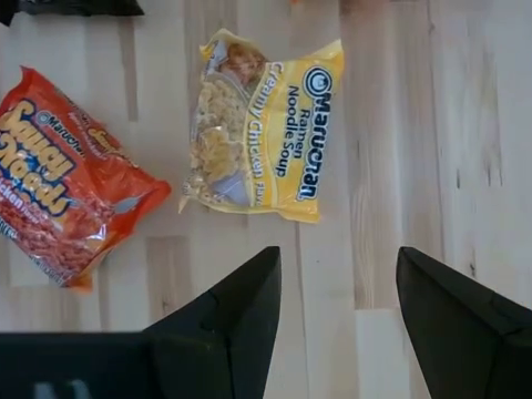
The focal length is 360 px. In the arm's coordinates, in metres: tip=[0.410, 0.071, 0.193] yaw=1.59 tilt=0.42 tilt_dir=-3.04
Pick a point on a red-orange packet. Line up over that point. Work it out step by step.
Red-orange packet: at (48, 177)
Going straight down, the gripper lands at: (330, 236)
Gap right in the picture: about -0.206 m
Gap up in the picture: about 0.043 m
Picture right, in the arm's axes = (cos(yaw), sin(yaw)) = (cos(1.59), sin(1.59)) = (-0.019, 1.000)
Picture up, in the arm's axes = (-sin(yaw), cos(yaw)) = (-1.000, -0.019)
Move = gap right * picture right + gap up * picture up = -0.206 * (-0.019, 1.000) + 0.043 * (-1.000, -0.019) = (-0.039, -0.207) m
Target = tip + move = (0.410, 0.071) + (-0.039, -0.207) = (0.371, -0.136) m
Distance to move = sqrt((-0.039)^2 + (-0.207)^2) = 0.211 m
Already lined up (within 0.02 m)? 0.211 >= 0.02, so no
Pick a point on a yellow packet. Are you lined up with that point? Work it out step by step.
Yellow packet: at (259, 133)
Going straight down, the gripper lands at: (330, 236)
Gap right in the picture: about -0.054 m
Gap up in the picture: about 0.077 m
Picture right, in the arm's axes = (cos(yaw), sin(yaw)) = (cos(1.59), sin(1.59)) = (-0.019, 1.000)
Picture up, in the arm's axes = (-sin(yaw), cos(yaw)) = (-1.000, -0.019)
Move = gap right * picture right + gap up * picture up = -0.054 * (-0.019, 1.000) + 0.077 * (-1.000, -0.019) = (-0.076, -0.055) m
Target = tip + move = (0.410, 0.071) + (-0.076, -0.055) = (0.334, 0.016) m
Distance to move = sqrt((-0.076)^2 + (-0.055)^2) = 0.094 m
Lined up (within 0.02 m)? 0.094 >= 0.02, so no
